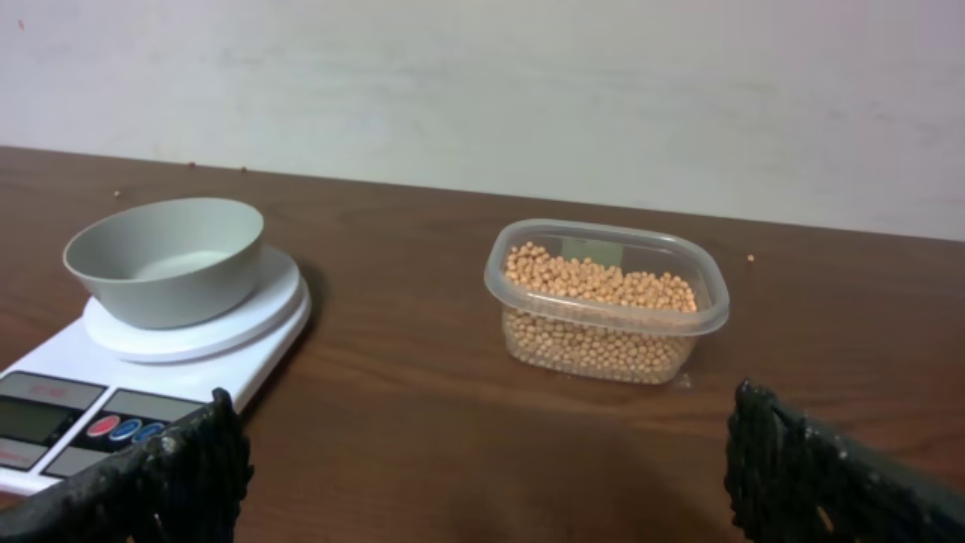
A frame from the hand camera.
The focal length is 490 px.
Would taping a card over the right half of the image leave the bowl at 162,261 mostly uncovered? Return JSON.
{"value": "yes"}
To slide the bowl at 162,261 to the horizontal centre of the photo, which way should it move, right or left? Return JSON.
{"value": "right"}
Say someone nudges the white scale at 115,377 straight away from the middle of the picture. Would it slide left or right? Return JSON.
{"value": "left"}
